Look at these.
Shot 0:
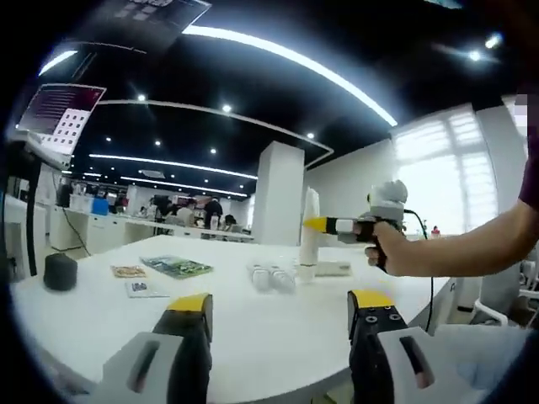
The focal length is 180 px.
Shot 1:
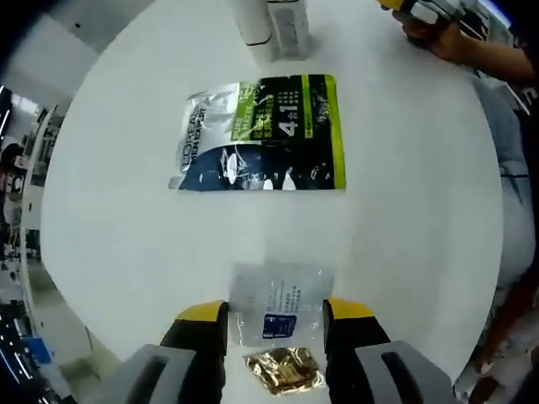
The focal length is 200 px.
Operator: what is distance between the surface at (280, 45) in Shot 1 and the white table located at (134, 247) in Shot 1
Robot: Around 27 cm, point to point.
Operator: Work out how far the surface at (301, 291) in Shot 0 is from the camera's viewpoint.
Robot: Roughly 28 cm.
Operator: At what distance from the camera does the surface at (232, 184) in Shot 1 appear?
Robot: The depth is 16 cm.
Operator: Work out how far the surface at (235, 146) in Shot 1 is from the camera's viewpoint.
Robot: I'd estimate 16 cm.
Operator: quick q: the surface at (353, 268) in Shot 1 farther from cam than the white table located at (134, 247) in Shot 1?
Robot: no
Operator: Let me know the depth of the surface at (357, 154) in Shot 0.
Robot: Roughly 294 cm from the viewpoint.
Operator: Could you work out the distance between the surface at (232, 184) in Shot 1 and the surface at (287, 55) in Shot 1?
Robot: About 15 cm, straight-line.
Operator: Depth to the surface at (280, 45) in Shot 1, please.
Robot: The surface at (280, 45) in Shot 1 sits about 15 cm away.
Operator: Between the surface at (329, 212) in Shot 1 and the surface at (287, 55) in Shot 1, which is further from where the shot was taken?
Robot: the surface at (287, 55) in Shot 1
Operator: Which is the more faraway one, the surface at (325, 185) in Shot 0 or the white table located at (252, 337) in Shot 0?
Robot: It would be the surface at (325, 185) in Shot 0.
